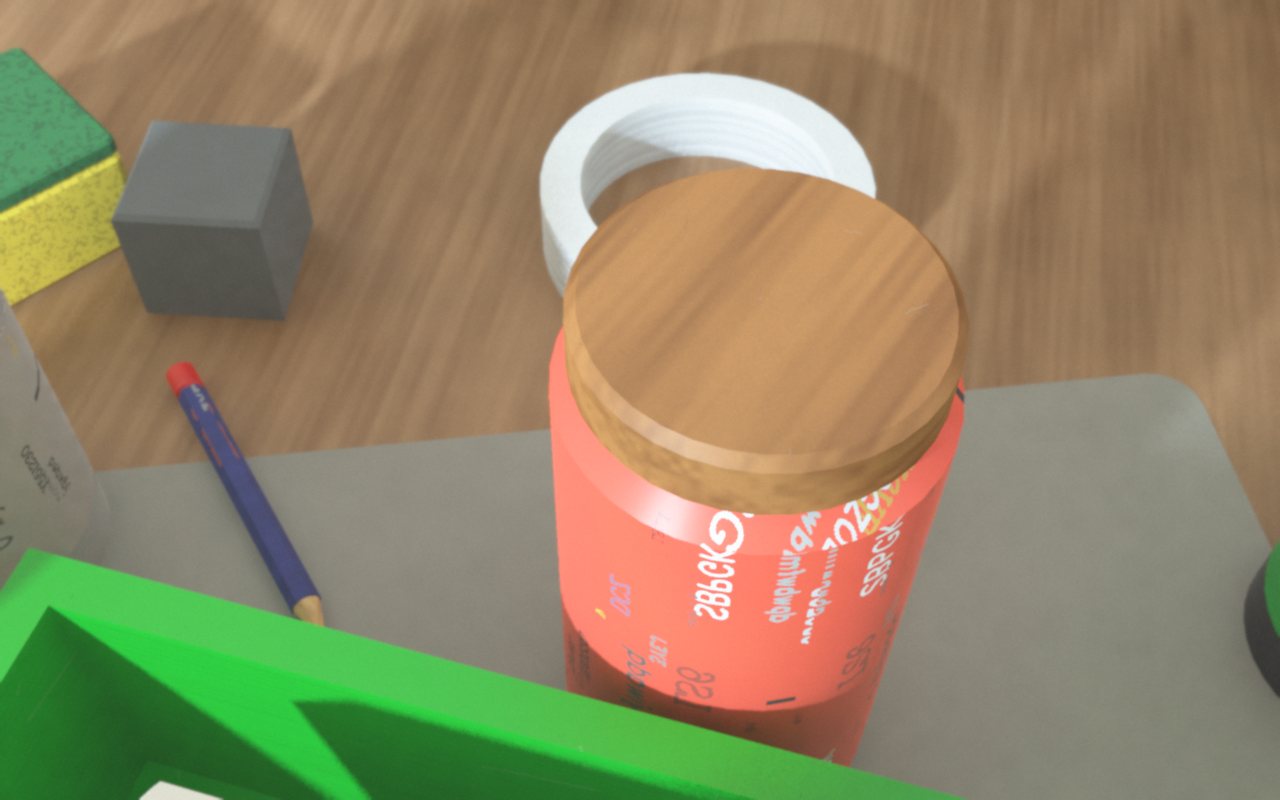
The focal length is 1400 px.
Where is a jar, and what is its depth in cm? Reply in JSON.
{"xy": [750, 451], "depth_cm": 20.5}
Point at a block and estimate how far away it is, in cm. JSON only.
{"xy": [215, 220], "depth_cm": 38.1}
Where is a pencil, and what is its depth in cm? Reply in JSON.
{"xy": [246, 494], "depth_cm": 36.5}
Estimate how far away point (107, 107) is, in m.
0.47
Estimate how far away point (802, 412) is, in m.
0.21
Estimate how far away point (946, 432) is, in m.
0.23
